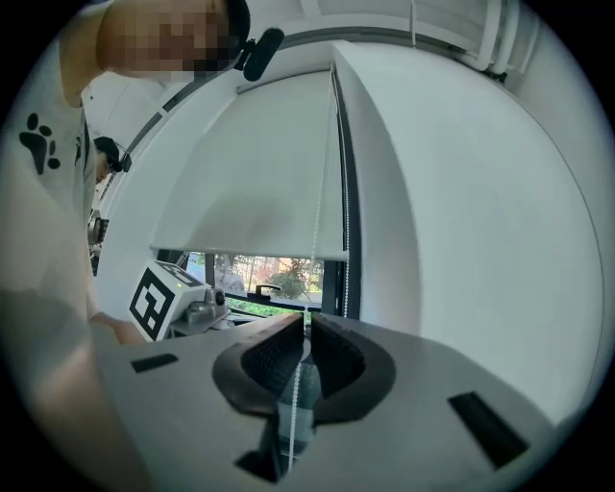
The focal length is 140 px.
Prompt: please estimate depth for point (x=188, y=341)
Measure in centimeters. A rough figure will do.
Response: 5 cm

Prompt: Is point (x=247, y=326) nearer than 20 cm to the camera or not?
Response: yes

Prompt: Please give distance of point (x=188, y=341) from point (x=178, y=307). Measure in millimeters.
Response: 76 mm

